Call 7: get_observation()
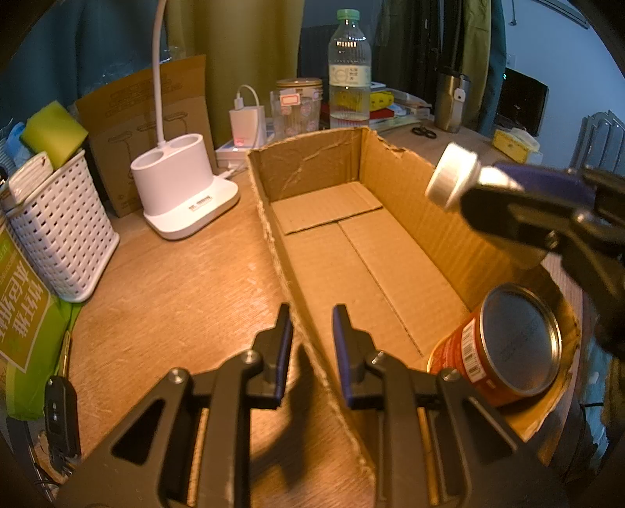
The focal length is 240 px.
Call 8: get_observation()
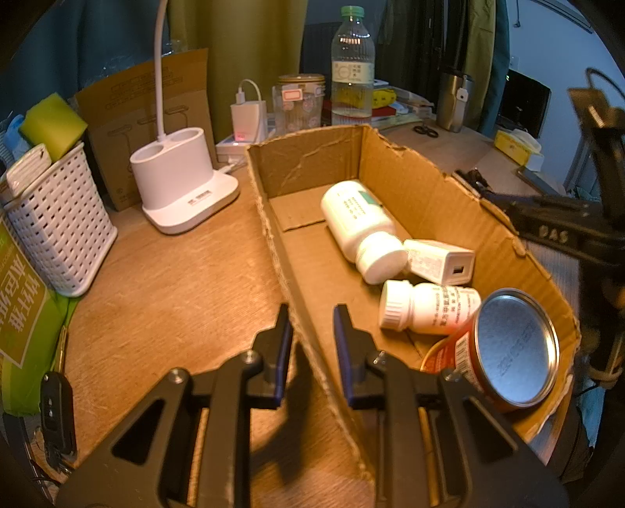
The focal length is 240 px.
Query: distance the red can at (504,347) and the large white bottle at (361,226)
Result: Roughly 113 millimetres
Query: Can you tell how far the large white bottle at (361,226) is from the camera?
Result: Roughly 155 millimetres
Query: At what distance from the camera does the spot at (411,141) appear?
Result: Roughly 389 millimetres
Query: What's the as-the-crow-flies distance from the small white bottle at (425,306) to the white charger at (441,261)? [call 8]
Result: Roughly 31 millimetres
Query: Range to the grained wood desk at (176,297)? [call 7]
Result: Roughly 166 millimetres
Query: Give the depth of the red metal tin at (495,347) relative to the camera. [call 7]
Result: Roughly 66 millimetres
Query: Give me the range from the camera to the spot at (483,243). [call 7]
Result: Roughly 125 millimetres
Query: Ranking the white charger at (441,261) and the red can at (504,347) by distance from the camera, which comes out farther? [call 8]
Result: The white charger
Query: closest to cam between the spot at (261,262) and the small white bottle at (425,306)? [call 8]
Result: The small white bottle at (425,306)
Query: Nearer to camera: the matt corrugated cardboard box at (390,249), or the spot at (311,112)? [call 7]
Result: The matt corrugated cardboard box at (390,249)
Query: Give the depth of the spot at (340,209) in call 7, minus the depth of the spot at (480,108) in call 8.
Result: -536 millimetres
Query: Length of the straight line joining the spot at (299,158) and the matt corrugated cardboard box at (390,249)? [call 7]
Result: Roughly 123 millimetres
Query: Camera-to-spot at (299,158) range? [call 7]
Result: Roughly 224 millimetres
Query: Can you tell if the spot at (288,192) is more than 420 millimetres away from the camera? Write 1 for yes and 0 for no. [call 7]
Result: 0
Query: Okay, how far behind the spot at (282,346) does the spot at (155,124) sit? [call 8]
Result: Roughly 124 millimetres
